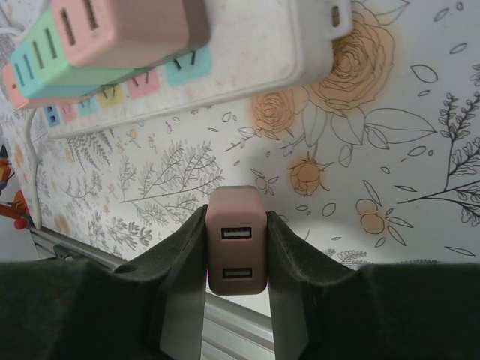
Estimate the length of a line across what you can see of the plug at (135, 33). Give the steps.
Real size ≈ 5.7 cm
Endpoints: (60, 33), (209, 33)
Size in pixels = 209 - 60 = 149 px
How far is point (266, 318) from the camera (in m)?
0.207
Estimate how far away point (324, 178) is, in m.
0.144
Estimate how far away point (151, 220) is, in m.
0.273
